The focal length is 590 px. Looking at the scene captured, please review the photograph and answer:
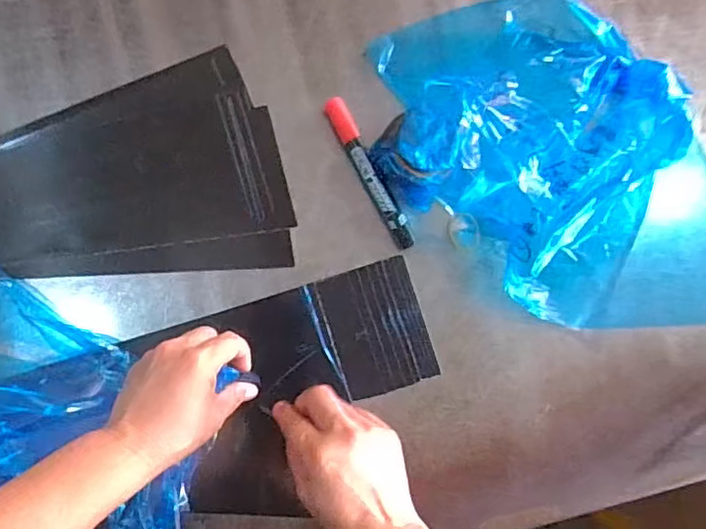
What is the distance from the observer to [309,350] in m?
0.481

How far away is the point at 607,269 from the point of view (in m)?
0.544

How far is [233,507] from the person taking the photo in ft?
1.517

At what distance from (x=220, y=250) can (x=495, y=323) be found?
0.793 feet

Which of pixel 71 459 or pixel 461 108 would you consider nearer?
pixel 71 459

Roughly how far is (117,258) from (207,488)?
204 millimetres

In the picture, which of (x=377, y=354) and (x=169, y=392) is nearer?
(x=169, y=392)

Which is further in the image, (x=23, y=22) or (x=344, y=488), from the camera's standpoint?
(x=23, y=22)

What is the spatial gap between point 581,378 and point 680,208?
164mm

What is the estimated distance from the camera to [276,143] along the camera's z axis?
0.501 m

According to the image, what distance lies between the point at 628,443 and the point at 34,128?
57.2 centimetres

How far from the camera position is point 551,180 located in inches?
19.91

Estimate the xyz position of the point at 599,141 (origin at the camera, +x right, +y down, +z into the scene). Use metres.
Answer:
(0.201, -0.099, 0.522)

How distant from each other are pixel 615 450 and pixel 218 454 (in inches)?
13.48

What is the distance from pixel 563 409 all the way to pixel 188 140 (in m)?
0.393

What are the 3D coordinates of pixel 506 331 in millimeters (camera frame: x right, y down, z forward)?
(130, 60, 517)

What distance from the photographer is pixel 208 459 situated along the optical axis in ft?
1.506

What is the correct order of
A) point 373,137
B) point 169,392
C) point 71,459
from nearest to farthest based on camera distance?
1. point 71,459
2. point 169,392
3. point 373,137

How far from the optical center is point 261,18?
0.518 metres

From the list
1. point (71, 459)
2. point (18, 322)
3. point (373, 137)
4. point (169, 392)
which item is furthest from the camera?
point (373, 137)

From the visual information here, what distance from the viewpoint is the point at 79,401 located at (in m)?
0.427

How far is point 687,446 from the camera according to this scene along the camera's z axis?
0.539m

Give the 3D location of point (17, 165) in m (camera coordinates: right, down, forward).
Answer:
(-0.277, -0.081, 0.471)
